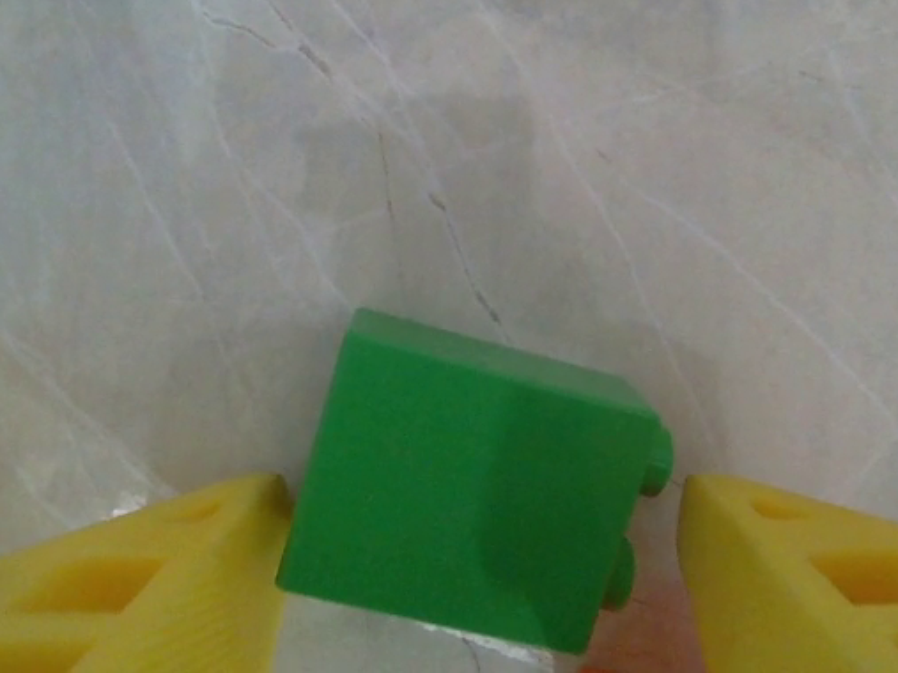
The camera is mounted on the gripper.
The true width of the green lego is 4cm.
